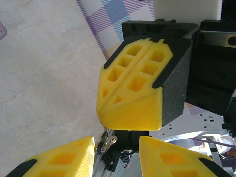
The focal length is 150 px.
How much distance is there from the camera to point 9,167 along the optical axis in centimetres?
24.3

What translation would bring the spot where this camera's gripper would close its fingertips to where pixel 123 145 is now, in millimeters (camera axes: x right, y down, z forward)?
(25, 155, 390)

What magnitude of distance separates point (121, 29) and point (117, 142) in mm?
493

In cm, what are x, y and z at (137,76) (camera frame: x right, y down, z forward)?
(1.3, -0.8, 8.8)

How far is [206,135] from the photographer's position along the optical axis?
368mm

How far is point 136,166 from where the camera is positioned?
608 millimetres

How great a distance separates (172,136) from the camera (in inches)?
15.85

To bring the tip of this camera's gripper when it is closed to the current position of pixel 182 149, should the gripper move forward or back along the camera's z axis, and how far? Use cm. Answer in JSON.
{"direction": "back", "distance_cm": 2.1}

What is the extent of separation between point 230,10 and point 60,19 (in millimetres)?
476

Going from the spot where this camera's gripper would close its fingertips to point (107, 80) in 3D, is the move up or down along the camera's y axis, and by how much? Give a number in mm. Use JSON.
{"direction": "up", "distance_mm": 41}

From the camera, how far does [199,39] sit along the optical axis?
0.10 metres

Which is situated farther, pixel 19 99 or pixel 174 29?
pixel 19 99

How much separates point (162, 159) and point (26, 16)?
0.45 meters

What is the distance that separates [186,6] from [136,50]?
50 mm

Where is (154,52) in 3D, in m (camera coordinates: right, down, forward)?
(0.025, -0.024, 0.095)

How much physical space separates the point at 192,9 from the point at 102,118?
0.10 metres

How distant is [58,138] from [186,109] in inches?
25.12

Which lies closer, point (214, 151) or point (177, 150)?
point (177, 150)

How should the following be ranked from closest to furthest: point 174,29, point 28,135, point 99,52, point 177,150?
point 177,150, point 174,29, point 28,135, point 99,52

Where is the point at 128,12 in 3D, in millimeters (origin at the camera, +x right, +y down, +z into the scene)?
(56, -334, 634)

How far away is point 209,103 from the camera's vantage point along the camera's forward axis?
0.12 metres

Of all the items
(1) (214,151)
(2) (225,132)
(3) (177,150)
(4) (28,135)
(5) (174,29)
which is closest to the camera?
(3) (177,150)

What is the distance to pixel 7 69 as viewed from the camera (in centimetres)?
28.8

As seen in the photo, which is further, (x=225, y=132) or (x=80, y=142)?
(x=225, y=132)

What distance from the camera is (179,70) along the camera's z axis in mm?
84

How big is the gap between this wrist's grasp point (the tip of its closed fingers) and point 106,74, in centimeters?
4.7

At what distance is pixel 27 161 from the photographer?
63mm
